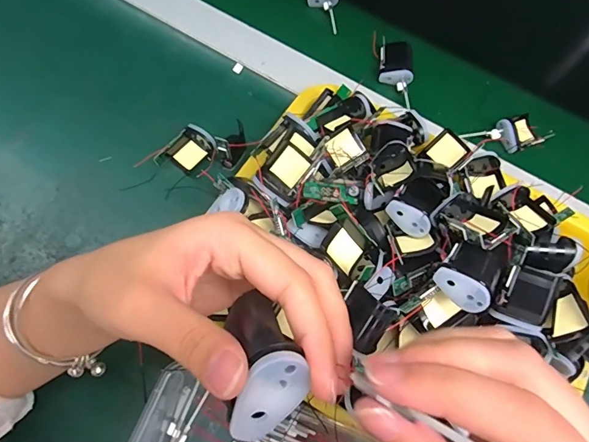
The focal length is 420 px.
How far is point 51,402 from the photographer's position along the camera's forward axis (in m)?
0.340

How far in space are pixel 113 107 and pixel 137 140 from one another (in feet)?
0.158

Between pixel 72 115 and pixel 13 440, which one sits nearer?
pixel 13 440

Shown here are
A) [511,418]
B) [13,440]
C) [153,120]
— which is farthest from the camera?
[153,120]

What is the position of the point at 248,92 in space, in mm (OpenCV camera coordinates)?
(-48, -137, 447)

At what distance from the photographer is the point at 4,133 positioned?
42.5 centimetres

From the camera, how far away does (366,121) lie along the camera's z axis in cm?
38.6

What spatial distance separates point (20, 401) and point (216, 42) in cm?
38.2

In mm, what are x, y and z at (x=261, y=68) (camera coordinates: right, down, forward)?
(-35, -165, 453)

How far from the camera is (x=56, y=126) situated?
431 mm

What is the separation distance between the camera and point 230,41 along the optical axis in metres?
0.474

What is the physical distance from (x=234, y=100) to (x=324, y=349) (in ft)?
1.180

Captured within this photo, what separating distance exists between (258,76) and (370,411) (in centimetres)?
39.8

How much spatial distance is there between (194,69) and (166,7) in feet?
0.326

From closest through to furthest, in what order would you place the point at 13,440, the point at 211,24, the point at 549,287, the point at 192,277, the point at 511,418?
the point at 511,418, the point at 192,277, the point at 549,287, the point at 13,440, the point at 211,24

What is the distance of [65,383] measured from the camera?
346mm

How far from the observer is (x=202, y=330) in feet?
0.470

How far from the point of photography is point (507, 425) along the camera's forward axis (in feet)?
0.339

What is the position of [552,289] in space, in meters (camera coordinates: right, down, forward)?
(0.174, 0.046, 0.277)

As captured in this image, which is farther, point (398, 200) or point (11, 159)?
point (11, 159)

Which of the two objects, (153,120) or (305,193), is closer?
(305,193)

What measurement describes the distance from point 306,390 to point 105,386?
27.2 centimetres

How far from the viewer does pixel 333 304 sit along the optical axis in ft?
0.519
